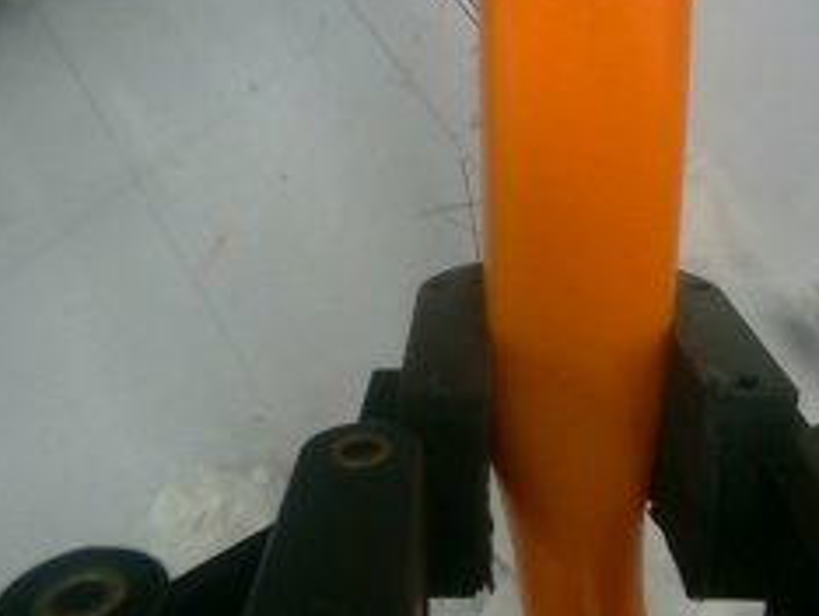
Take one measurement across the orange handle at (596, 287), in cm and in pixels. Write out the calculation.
Actual size ≈ 2.1 cm
Edge pixels: (488, 287), (673, 287)
Size in the image = 673 − 488 = 185 px
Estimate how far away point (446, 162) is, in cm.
23.2
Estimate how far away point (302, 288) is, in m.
0.23
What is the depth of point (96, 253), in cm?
24.7
